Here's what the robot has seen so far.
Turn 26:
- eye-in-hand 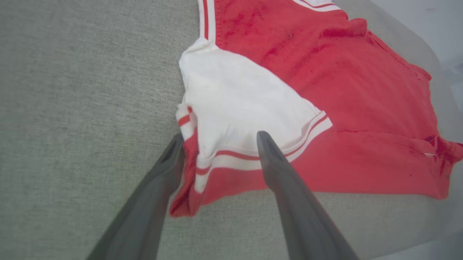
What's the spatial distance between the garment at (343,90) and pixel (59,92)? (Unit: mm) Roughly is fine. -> Roughly 282 mm.
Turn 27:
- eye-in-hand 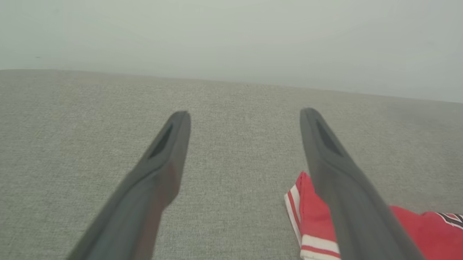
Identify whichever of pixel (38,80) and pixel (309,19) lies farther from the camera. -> Pixel (309,19).
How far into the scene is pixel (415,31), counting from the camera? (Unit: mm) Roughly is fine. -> About 621 mm from the camera.
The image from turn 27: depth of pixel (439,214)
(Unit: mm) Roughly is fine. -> Estimated at 274 mm.
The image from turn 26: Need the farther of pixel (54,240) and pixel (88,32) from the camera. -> Pixel (88,32) is further away.
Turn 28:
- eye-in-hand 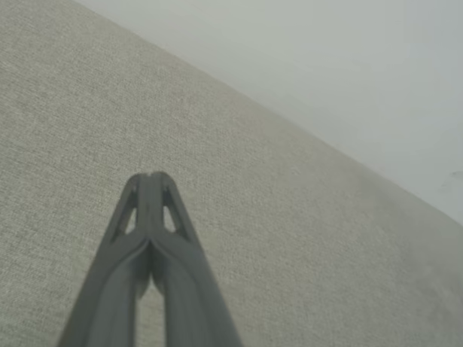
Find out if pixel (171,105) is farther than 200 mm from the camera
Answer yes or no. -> Yes.
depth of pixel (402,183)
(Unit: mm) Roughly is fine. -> Close to 895 mm.
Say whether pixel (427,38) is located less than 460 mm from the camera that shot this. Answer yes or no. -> No.
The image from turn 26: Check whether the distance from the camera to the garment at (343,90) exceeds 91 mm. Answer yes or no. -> Yes.
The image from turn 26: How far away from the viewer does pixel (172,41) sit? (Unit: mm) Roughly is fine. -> It's about 155 mm away.
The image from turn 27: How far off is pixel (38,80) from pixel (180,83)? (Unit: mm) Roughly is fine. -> I'd say 219 mm.
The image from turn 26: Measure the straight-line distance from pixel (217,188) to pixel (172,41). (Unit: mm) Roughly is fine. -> About 130 mm apart.
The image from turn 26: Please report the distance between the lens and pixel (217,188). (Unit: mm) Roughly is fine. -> 132 mm or so.
